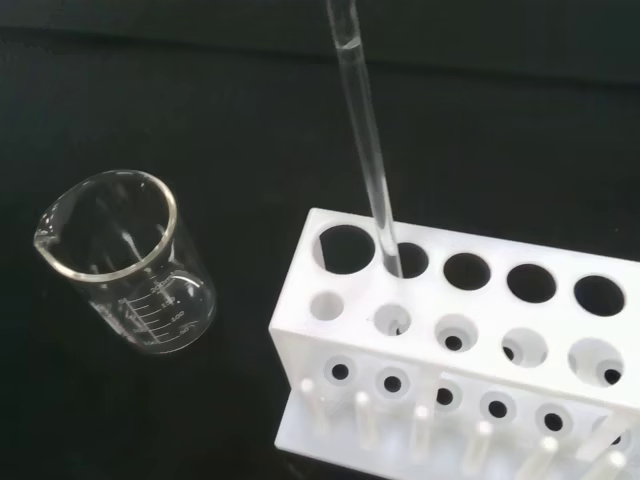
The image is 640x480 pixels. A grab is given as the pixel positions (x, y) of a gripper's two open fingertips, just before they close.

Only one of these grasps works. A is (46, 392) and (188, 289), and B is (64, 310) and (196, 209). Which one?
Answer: B

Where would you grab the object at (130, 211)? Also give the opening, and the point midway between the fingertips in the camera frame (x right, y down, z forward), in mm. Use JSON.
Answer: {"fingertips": [[48, 298], [198, 209]], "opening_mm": 90, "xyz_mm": [-106, 6, 331]}

